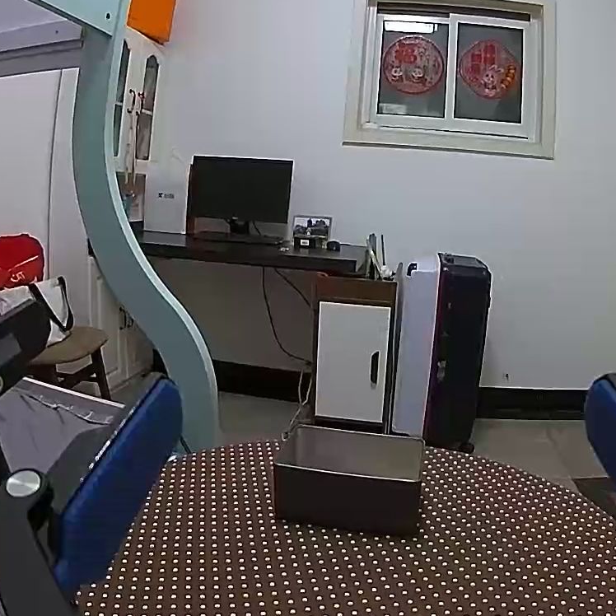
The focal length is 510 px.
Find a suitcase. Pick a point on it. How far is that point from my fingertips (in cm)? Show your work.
Where the fingertips would meet: pixel (386, 376), depth ≈ 12.9 cm
Suitcase: pixel (445, 291), depth ≈ 189.5 cm
Ahead = object depth - fingertip depth = 189.5 - 12.9 = 176.6 cm
Right of the fingertips ≈ 23.3 cm
Down from the fingertips ≈ 17.4 cm
Straight-line distance = √(ahead² + right² + down²) = √(176.6² + 23.3² + 17.4²) = 179.0 cm
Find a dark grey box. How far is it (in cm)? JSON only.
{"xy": [357, 481], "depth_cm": 43.5}
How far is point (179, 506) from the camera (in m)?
0.437
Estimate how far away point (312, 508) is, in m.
0.441
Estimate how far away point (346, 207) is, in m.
2.445
